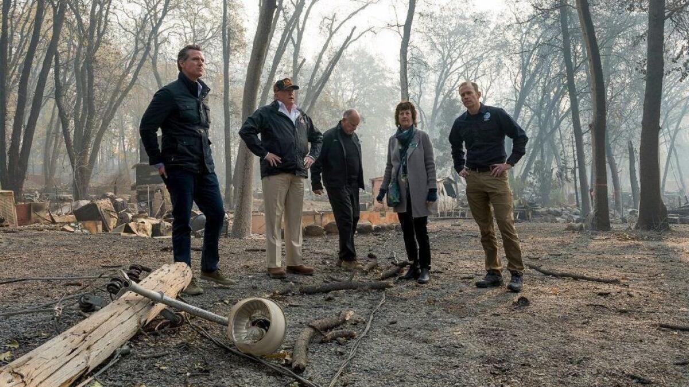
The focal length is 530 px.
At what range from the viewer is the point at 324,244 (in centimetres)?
1027

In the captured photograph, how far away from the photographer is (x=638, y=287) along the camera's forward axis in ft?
18.7

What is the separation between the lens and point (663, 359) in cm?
334

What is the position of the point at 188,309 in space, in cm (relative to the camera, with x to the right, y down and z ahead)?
(-99, 74, 338)

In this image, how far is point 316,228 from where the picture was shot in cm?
1198

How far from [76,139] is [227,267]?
1966 cm

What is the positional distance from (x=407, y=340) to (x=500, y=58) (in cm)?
4314

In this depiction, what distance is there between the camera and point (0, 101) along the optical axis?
656 inches

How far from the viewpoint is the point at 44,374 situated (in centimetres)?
243

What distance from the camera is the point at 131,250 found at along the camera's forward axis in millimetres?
8773

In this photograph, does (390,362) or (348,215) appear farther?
(348,215)

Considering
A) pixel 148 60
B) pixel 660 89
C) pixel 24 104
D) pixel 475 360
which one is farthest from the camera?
pixel 148 60

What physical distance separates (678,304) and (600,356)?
2.03m

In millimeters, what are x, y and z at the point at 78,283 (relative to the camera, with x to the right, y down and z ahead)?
(-2650, 895, 5293)

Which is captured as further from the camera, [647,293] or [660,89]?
[660,89]

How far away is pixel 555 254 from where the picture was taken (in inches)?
352

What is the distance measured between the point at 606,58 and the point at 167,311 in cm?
3657

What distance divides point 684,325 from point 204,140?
4249 mm

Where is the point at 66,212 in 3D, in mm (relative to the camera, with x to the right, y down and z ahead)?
(-8177, 549, 15625)

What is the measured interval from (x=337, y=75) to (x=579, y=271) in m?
62.8

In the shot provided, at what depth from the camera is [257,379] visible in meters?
2.99

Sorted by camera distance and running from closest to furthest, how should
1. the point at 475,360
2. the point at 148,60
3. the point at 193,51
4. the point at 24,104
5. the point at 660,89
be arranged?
the point at 475,360 < the point at 193,51 < the point at 660,89 < the point at 24,104 < the point at 148,60
